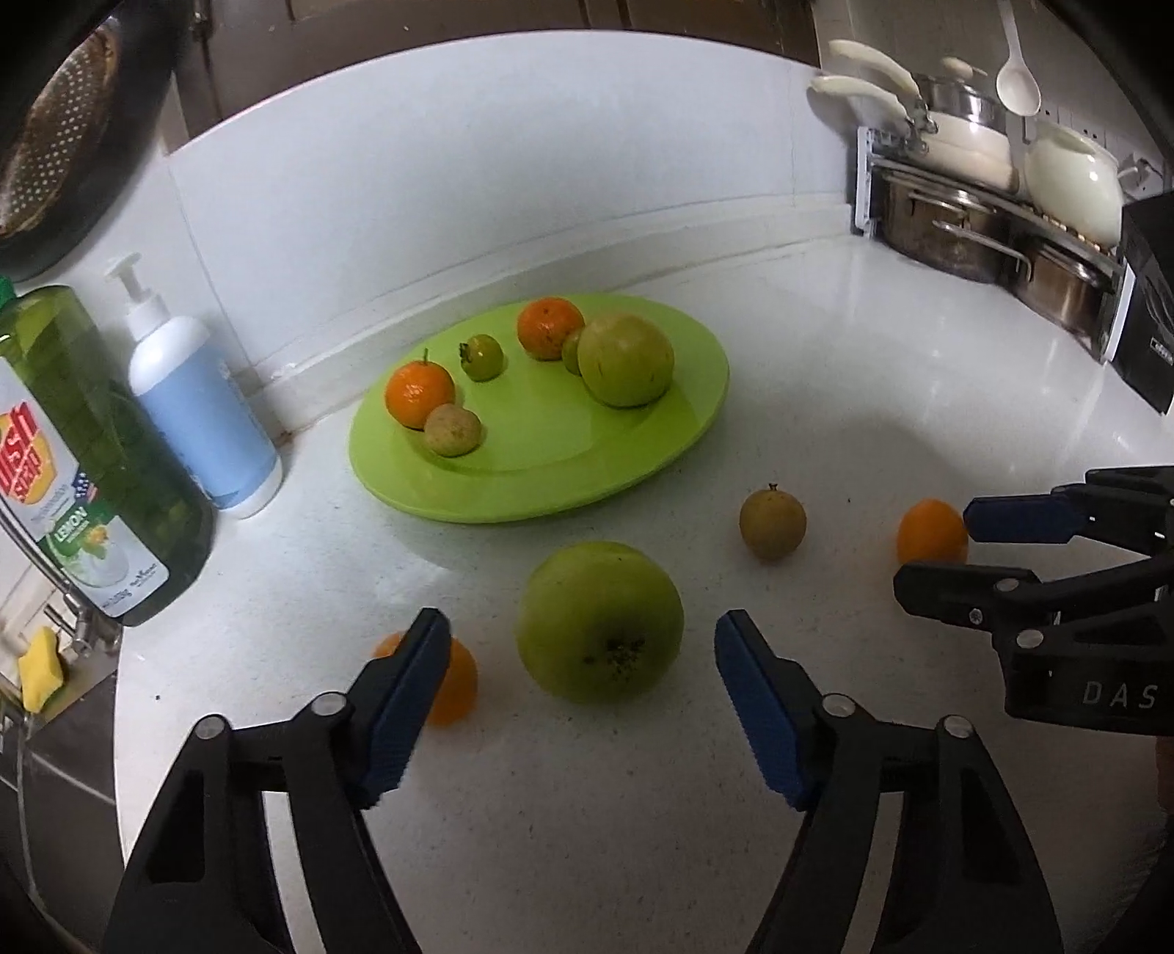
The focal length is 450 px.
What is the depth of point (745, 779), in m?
0.112
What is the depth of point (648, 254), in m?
0.367
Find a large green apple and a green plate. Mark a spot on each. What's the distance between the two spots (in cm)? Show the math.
Large green apple: pixel (601, 624), depth ≈ 11.4 cm
Green plate: pixel (556, 452), depth ≈ 22.1 cm
Difference in the image plane ≈ 5.8 cm
Depth difference = 22.1 - 11.4 = 10.7 cm
Straight-line distance = √(difference in the image plane² + depth difference²) = √(5.8² + 10.7²) = 12.2 cm
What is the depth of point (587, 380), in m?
0.222
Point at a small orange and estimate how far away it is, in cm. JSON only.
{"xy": [548, 323], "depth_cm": 26.2}
